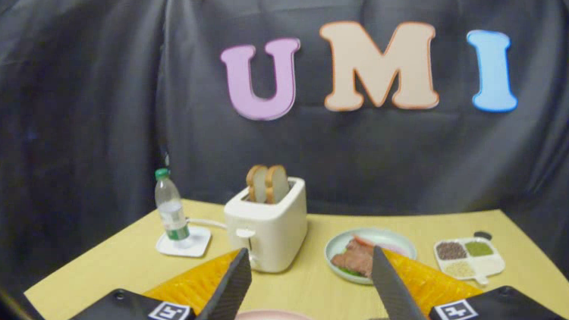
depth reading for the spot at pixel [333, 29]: 0.659 m
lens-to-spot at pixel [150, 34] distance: 0.841 m
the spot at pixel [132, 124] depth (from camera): 0.903 m
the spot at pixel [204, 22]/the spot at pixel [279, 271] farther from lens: The spot at pixel [204, 22]
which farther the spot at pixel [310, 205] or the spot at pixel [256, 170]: The spot at pixel [310, 205]
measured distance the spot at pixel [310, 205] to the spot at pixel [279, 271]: 0.404 m
